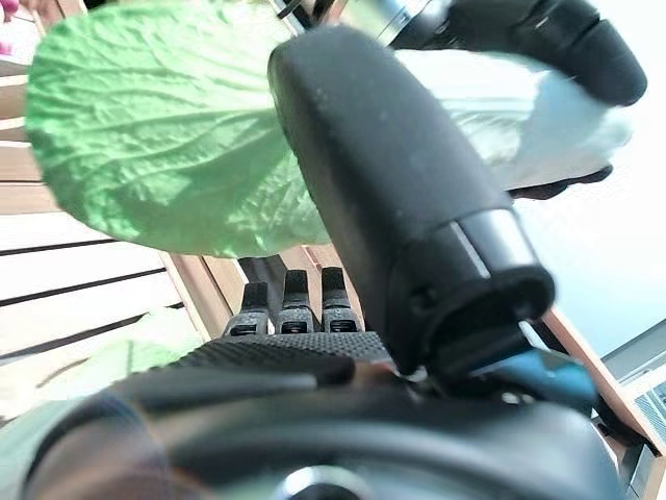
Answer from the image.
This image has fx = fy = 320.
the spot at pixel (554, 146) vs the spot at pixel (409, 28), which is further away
spot at pixel (409, 28)

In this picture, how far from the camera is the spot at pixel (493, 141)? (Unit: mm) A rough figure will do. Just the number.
155

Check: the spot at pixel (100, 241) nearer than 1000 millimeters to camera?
yes

